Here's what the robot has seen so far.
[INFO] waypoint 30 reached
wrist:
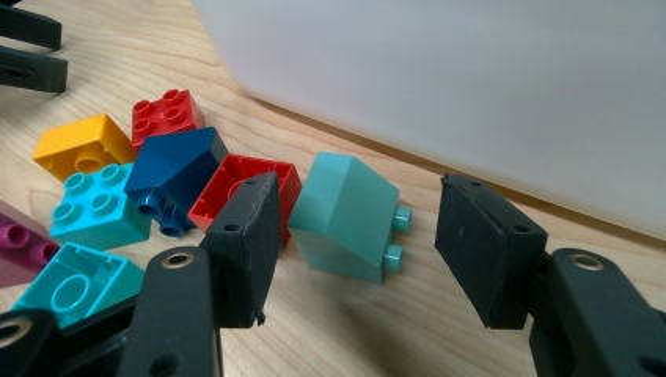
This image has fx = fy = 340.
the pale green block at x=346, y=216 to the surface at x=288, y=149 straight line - 7.3 centimeters
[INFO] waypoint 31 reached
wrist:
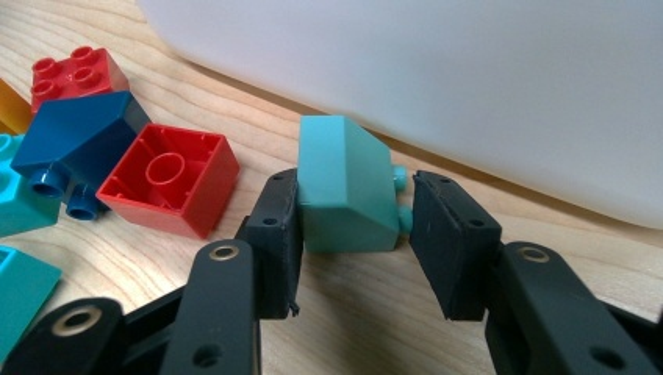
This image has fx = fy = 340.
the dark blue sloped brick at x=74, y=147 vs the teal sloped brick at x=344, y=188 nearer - the teal sloped brick
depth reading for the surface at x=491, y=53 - 7.9 centimeters
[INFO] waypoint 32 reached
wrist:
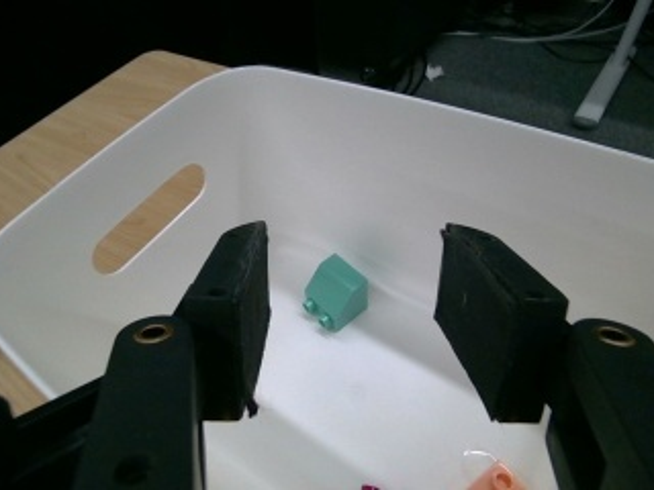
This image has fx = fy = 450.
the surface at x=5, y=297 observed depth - 17.8 centimeters
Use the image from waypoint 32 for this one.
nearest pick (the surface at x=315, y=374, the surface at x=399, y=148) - the surface at x=399, y=148
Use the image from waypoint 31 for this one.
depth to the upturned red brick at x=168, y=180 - 11.7 centimeters
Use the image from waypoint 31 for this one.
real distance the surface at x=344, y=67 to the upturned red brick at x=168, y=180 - 7.1 centimeters
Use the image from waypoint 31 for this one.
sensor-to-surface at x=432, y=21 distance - 8.0 centimeters
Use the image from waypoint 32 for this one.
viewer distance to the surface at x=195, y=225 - 27.5 centimeters
